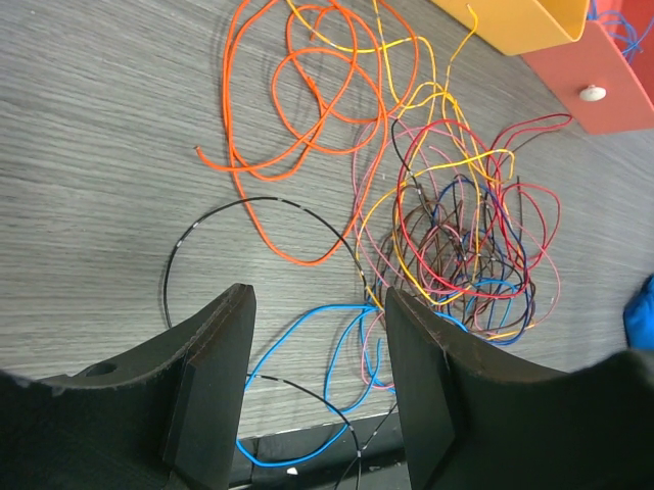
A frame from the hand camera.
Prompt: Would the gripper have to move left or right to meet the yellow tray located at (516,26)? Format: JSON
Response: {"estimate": "right"}

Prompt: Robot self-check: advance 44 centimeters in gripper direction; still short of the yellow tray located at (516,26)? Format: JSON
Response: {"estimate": false}

